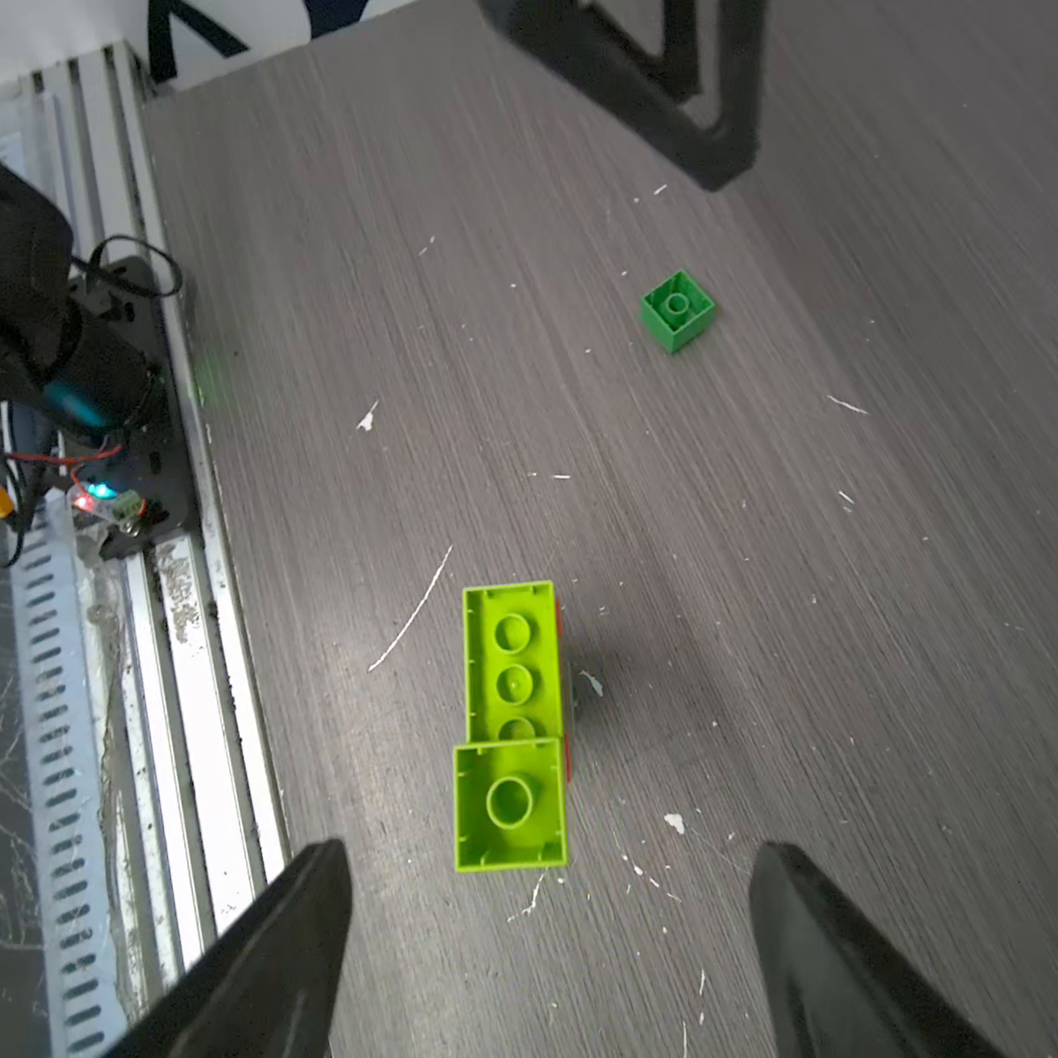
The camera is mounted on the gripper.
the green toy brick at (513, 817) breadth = 3 centimetres.
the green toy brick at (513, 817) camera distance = 17 centimetres.
